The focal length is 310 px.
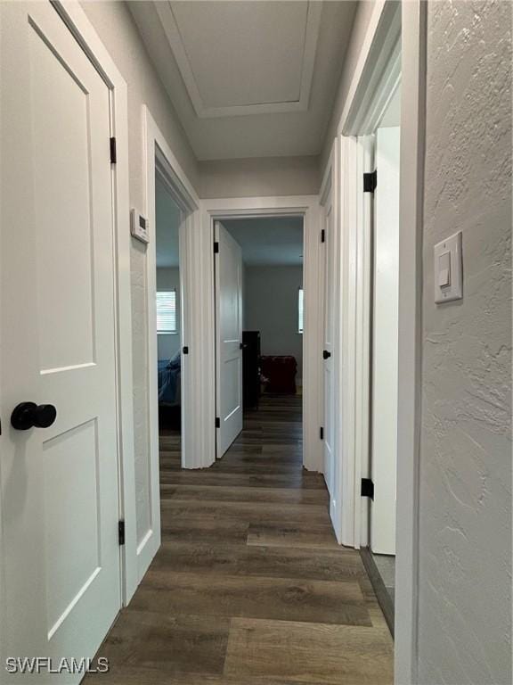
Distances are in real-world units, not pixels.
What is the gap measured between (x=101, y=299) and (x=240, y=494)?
1.59 metres

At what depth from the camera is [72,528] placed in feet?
3.15

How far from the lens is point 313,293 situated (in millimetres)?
2434

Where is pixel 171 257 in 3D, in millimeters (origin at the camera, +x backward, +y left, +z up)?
(-5379, 1481, 1481)

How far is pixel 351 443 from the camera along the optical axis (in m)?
1.55

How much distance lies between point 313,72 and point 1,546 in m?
2.28

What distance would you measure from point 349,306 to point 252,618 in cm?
137

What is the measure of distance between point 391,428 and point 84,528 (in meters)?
1.32

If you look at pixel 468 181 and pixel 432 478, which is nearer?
pixel 468 181

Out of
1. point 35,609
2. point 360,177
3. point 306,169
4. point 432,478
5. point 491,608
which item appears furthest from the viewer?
point 306,169

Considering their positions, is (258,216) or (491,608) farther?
(258,216)

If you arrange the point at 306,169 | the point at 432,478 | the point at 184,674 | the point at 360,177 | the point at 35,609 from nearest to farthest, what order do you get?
the point at 432,478 < the point at 35,609 < the point at 184,674 < the point at 360,177 < the point at 306,169

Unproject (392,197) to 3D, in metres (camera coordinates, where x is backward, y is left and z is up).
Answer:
(-1.46, -0.64, 0.69)

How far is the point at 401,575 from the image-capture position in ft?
2.61

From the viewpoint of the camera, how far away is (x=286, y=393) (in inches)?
214

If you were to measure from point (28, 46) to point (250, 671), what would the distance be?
6.13 ft

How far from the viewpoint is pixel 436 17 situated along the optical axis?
0.63 meters

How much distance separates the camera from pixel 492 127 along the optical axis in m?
0.47

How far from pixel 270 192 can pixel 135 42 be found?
4.16ft

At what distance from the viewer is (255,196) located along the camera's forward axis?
8.07 feet

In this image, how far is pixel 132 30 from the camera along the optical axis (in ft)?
4.42

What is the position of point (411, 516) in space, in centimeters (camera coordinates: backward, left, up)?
(-73, -37, -41)

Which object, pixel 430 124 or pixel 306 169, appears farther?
pixel 306 169
